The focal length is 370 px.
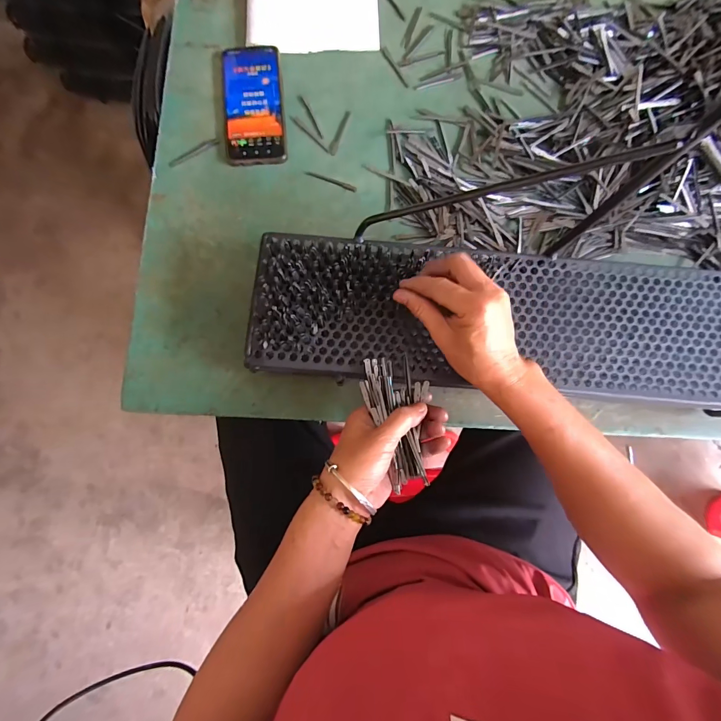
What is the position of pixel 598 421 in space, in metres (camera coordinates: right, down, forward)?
(0.282, 0.072, 0.434)

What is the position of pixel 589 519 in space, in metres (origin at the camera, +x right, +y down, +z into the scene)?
(0.190, 0.132, 0.304)

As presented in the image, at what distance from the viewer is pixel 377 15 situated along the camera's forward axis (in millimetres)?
505

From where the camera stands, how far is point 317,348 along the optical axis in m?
0.364

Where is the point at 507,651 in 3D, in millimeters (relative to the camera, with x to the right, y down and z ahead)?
(91, 180, 227)

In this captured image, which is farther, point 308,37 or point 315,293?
point 308,37

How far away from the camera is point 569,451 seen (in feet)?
0.975

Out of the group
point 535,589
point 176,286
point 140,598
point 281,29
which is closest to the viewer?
point 535,589

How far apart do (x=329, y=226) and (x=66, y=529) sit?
110.1 cm

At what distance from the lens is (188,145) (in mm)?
465

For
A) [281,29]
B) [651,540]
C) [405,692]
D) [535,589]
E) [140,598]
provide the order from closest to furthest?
1. [405,692]
2. [651,540]
3. [535,589]
4. [281,29]
5. [140,598]

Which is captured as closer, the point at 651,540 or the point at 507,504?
the point at 651,540

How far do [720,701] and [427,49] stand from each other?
0.683m

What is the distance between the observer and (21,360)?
3.454ft

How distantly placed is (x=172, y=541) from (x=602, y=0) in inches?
54.98

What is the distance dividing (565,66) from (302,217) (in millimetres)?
409

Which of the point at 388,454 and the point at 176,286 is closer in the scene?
the point at 388,454

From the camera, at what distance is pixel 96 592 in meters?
0.984

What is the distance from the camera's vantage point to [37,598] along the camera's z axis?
0.967m

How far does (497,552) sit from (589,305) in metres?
0.276

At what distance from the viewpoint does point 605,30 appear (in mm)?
480

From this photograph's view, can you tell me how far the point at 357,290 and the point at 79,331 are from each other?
3.572 feet

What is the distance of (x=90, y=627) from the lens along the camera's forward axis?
0.960 meters
